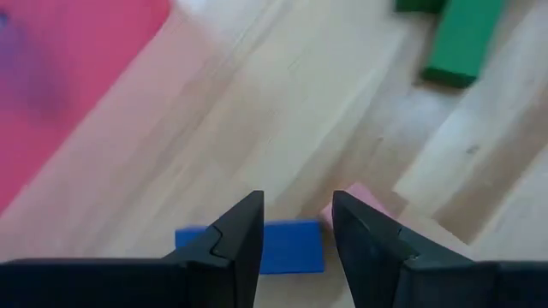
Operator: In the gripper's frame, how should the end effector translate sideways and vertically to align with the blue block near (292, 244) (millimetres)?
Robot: Left: 2 millimetres; down: 27 millimetres.
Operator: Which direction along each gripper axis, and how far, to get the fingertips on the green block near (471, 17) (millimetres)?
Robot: Right: 85 millimetres; up: 73 millimetres; forward: 52 millimetres.
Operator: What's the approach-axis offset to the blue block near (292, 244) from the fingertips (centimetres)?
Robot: 1.1 centimetres.
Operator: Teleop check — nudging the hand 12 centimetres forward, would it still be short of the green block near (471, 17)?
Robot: No.
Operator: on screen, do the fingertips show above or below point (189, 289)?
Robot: Above.
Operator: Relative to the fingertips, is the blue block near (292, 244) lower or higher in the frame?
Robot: Lower.
